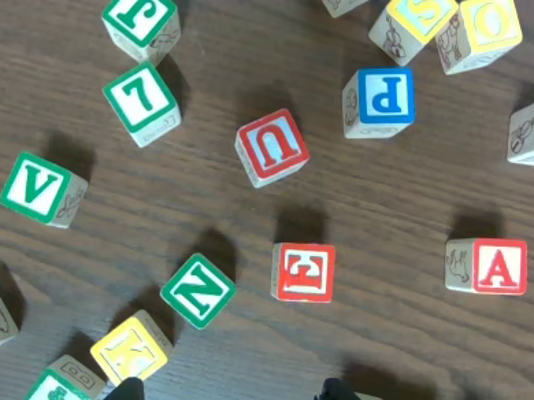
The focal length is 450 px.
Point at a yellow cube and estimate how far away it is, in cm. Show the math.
Location: (132, 354)
Edge pixels: (115, 328), (150, 375)
Span in the image = √((150 − 115)² + (375 − 328)²) = 59 px
True span ≈ 3.0 cm
Distance = focal length × true span / span in the image = 450 × 3.0 / 59 = 22.9 cm
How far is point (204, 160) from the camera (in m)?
0.264
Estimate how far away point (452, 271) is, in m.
0.257
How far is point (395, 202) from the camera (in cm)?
26.6
